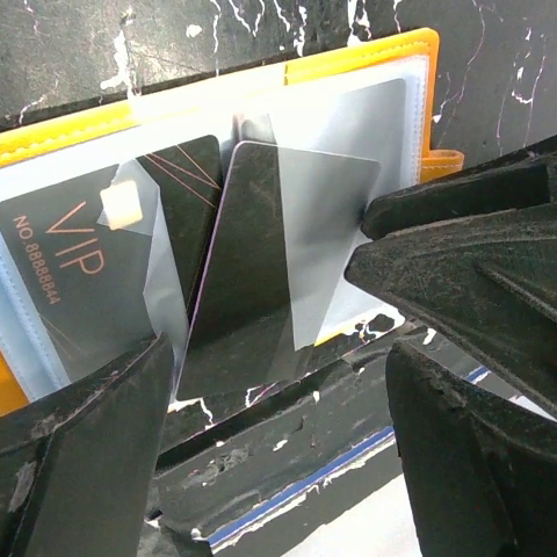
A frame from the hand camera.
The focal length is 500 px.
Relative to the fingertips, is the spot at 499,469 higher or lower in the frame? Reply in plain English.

In the frame, the spot at 499,469 appears lower than the fingertips.

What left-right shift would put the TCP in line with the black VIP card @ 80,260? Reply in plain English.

Centering the tool tip on the black VIP card @ 80,260 calls for a sideways translation of 0.045m left.

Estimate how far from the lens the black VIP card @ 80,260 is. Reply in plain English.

In this image, the depth of the black VIP card @ 80,260 is roughly 0.119m.

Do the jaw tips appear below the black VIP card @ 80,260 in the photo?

Yes.

